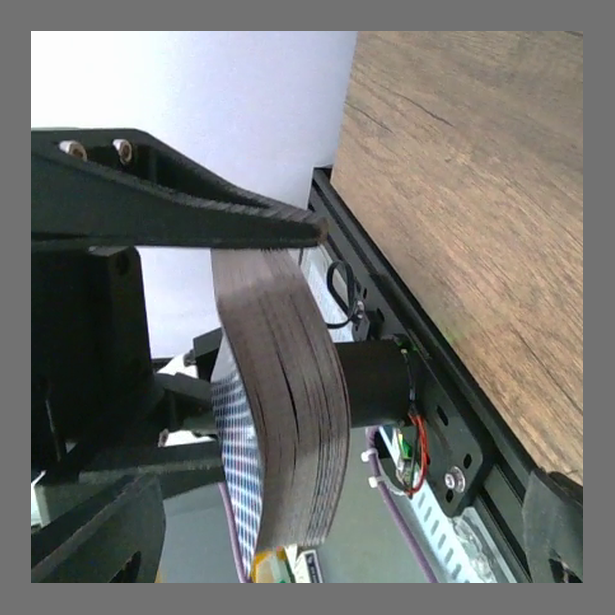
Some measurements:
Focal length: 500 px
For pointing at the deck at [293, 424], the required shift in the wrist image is up.
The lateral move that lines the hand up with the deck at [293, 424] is 1 cm left.
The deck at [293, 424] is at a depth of 10 cm.
